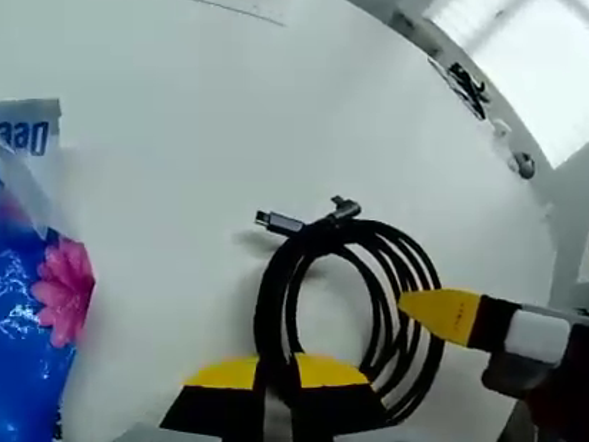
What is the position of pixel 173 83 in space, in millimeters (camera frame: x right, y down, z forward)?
(-85, -99, 188)

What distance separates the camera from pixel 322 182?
0.218 m

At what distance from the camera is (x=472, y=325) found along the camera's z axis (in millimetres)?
119

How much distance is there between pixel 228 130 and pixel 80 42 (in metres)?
0.147

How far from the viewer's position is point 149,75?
18.0 cm

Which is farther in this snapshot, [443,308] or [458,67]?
[458,67]

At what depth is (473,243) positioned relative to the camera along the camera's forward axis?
0.333 m

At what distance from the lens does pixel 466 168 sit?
48.7 cm

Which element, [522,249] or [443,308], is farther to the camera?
[522,249]

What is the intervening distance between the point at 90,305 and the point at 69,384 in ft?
0.115

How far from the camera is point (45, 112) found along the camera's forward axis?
0.307 feet

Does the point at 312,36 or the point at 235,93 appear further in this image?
the point at 312,36

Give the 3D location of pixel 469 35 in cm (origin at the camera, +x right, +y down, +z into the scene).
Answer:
(151.6, -157.2, 188.7)

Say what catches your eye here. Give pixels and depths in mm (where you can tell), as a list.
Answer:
- white table (169, 67): 194 mm
- coiled black cable (350, 296)

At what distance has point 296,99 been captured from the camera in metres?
0.262

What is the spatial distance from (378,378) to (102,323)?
146 mm

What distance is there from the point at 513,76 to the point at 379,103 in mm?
2276

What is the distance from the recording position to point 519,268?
0.430 m
